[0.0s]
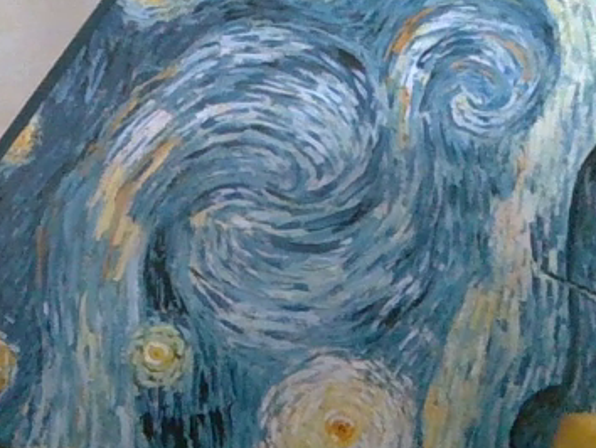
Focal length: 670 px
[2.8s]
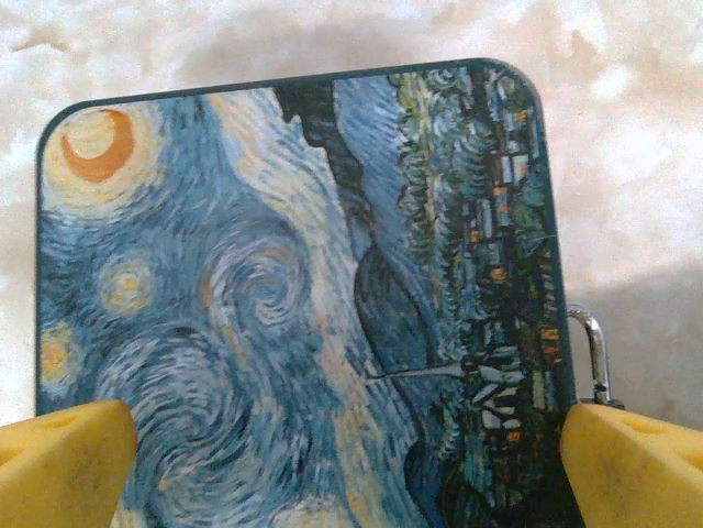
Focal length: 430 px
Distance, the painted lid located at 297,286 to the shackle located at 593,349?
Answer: Roughly 0.13 meters.
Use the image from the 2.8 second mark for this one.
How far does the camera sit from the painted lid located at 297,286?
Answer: Roughly 0.10 meters.
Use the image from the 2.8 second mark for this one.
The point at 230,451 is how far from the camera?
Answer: Roughly 0.10 meters.
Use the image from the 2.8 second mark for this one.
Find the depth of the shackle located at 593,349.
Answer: Roughly 0.16 meters.
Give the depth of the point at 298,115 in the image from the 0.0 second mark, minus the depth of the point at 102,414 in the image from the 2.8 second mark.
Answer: 0.02 meters.
